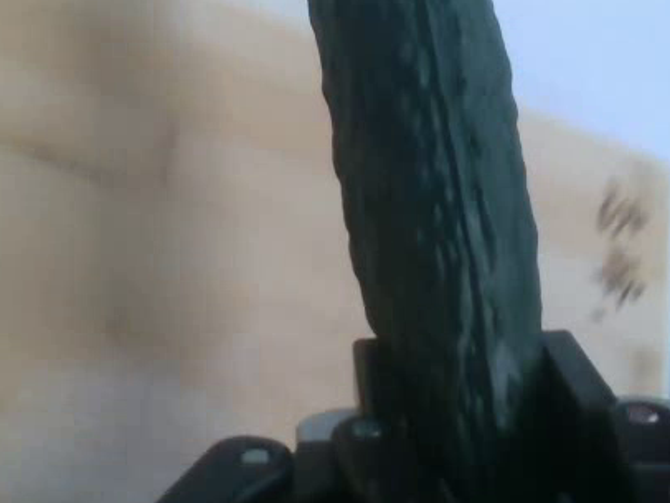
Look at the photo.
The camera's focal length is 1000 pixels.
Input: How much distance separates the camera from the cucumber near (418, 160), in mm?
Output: 151
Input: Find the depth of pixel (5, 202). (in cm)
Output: 26.2
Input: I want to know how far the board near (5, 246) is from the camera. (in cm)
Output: 25.9
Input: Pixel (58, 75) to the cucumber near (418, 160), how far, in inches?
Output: 6.3
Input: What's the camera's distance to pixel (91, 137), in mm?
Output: 277
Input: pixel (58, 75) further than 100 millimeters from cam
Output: Yes.
